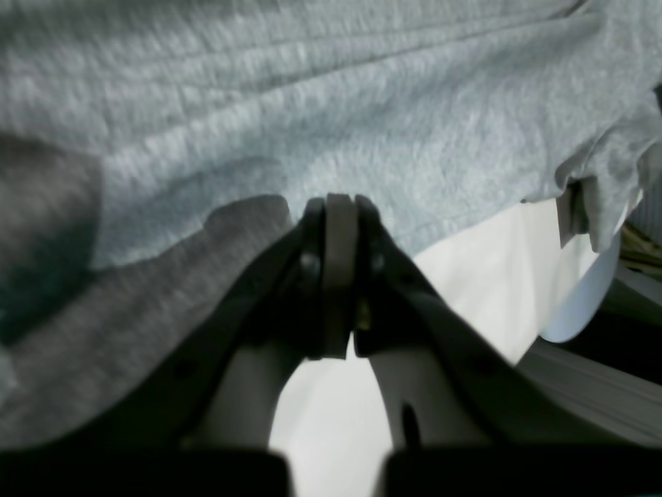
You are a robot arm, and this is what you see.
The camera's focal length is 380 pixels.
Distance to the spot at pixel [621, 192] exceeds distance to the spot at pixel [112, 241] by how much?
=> 17.2 cm
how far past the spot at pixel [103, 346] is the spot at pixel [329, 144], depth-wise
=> 3.5 cm
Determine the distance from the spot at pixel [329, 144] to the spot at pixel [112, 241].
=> 8.5 cm
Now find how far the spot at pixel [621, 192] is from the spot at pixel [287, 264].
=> 30.6 cm
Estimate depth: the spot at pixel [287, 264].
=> 9.5 cm
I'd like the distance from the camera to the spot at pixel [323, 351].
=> 10.7 cm
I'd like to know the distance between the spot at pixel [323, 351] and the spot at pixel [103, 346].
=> 6.8 cm
